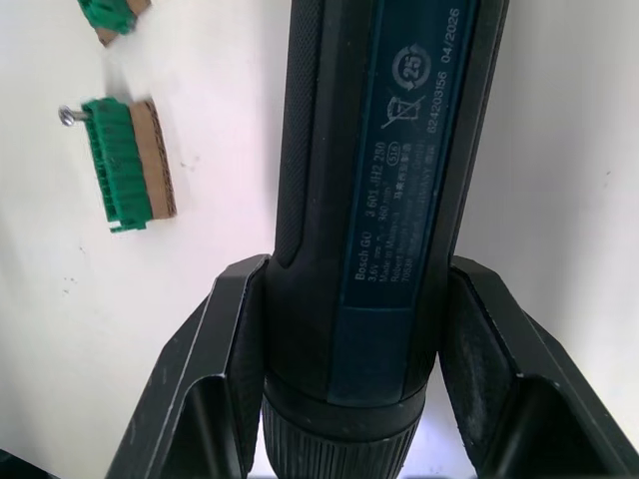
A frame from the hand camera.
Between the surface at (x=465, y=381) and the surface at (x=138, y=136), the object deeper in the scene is the surface at (x=138, y=136).
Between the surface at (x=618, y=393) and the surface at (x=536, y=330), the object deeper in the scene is the surface at (x=618, y=393).
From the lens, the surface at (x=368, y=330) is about 72 mm away.
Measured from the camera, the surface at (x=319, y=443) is 80 mm away.
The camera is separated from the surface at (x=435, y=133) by 63 mm.
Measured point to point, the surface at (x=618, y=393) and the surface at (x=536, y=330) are 64 mm apart.
